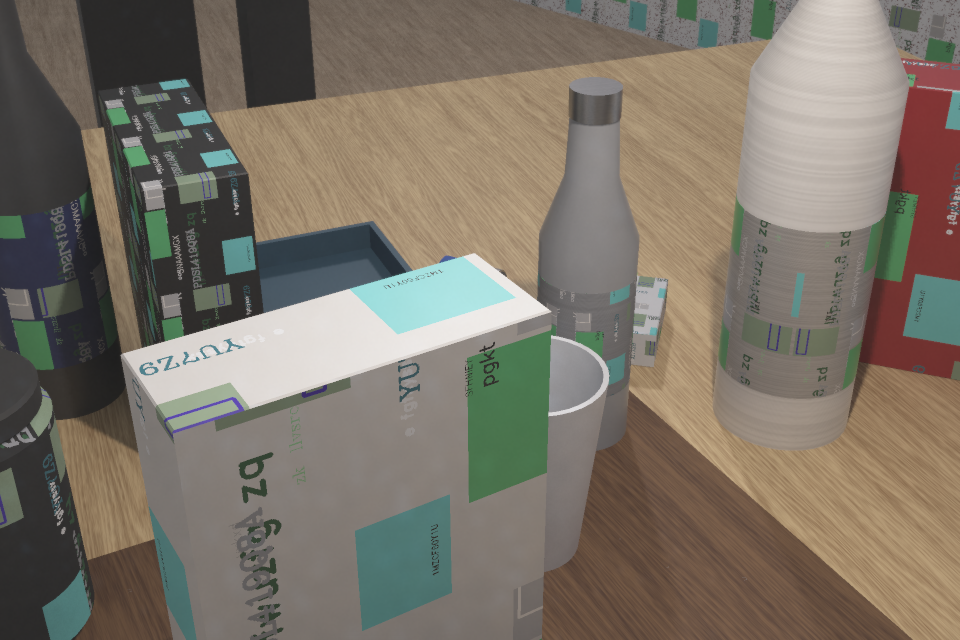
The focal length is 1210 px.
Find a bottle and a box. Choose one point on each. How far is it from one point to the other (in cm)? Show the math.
Bottle: at (593, 246), depth ≈ 69.4 cm
Box: at (180, 211), depth ≈ 66.2 cm
Difference in the image plane ≈ 23.0 cm
Depth difference = 69.4 − 66.2 = 3.2 cm
Straight-line distance = √(difference in the image plane² + depth difference²) = √(23.0² + 3.2²) = 23.2 cm
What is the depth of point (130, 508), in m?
0.724
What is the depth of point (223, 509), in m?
0.432
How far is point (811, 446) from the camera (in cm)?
77.0
